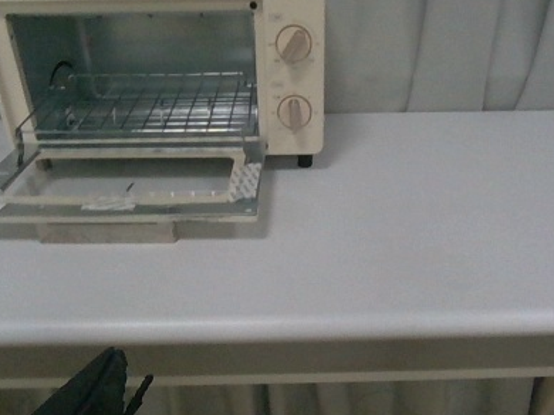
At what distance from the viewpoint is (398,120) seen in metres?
0.836

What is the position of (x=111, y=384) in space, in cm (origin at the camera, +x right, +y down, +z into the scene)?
(-2.7, 2.9, 9.3)

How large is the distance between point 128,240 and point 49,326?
12.4 centimetres

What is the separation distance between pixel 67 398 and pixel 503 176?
676mm

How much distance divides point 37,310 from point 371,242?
1.023 ft

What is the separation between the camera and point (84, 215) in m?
0.542

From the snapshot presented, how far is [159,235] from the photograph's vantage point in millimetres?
555

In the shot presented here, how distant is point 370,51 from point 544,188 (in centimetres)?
28.8

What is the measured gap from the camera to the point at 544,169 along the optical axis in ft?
2.297

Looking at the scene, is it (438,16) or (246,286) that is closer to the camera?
(246,286)

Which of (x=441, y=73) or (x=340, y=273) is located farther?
(x=441, y=73)

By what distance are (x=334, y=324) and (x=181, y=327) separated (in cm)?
12.4

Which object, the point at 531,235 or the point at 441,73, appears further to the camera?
the point at 441,73

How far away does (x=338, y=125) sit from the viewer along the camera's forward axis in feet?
2.720

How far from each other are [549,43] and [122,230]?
604 mm

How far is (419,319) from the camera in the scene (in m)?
0.468

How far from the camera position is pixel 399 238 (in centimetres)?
56.7

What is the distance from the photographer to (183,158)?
67.6cm

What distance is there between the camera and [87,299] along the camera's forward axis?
0.486 metres

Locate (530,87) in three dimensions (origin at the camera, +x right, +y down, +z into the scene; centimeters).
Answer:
(35.4, -16.7, 78.5)

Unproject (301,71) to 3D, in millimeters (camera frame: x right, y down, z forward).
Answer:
(27, -147, 617)
